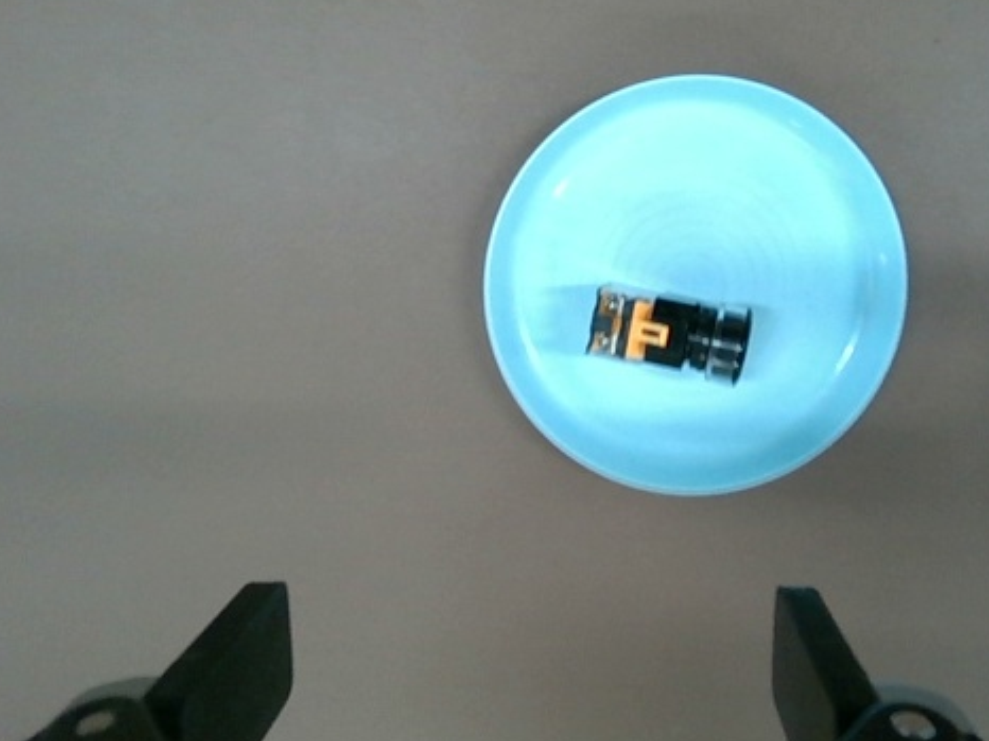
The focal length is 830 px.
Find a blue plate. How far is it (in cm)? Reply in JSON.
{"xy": [712, 190], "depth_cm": 36.8}
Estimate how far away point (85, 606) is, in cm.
41.1
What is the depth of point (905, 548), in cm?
39.9
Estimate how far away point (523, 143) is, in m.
0.375
